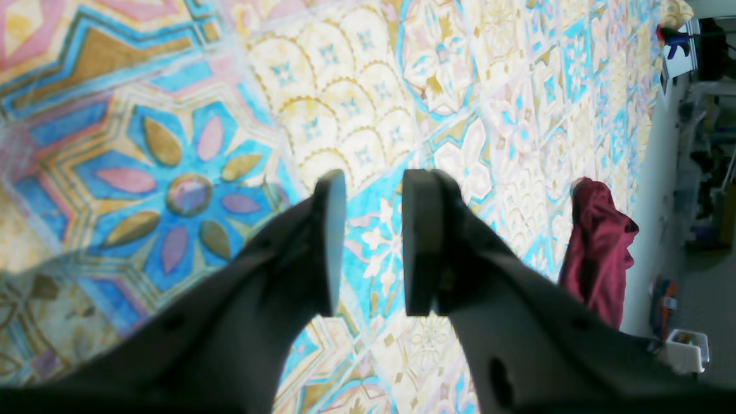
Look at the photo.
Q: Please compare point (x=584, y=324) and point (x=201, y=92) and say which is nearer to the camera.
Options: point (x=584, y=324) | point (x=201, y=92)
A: point (x=584, y=324)
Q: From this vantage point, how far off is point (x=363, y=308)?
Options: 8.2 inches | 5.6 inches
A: 8.2 inches
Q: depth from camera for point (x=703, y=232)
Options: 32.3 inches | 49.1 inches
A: 49.1 inches
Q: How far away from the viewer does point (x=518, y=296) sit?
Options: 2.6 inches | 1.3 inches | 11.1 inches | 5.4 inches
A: 2.6 inches
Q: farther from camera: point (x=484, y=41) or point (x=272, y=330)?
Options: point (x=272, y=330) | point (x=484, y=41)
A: point (x=484, y=41)
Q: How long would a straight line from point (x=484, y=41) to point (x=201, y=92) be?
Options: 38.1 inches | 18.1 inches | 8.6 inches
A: 8.6 inches
